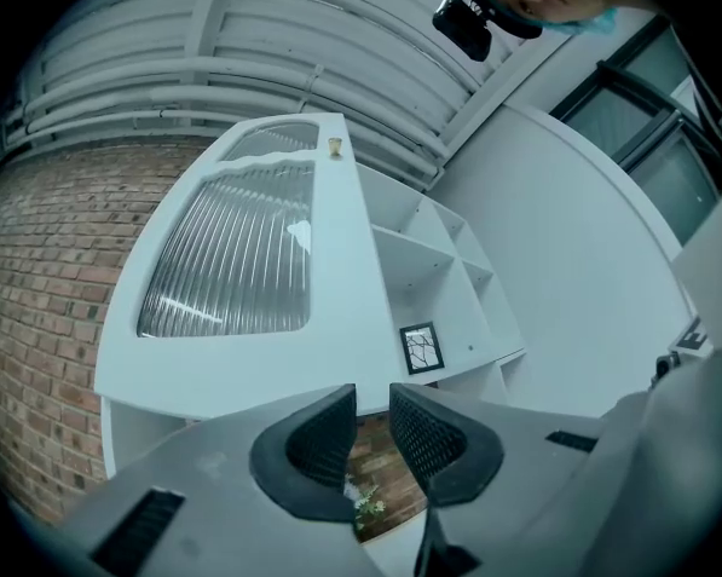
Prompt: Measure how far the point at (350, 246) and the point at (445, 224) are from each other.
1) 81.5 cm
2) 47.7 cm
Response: 1) 81.5 cm

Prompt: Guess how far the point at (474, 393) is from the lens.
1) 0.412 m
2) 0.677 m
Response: 1) 0.412 m

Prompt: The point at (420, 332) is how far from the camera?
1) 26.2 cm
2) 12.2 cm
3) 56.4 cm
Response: 3) 56.4 cm

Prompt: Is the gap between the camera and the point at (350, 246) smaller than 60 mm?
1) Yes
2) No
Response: 2) No

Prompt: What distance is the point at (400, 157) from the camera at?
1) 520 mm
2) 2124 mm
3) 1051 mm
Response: 3) 1051 mm

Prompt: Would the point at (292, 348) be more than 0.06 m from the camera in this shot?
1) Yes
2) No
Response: 1) Yes

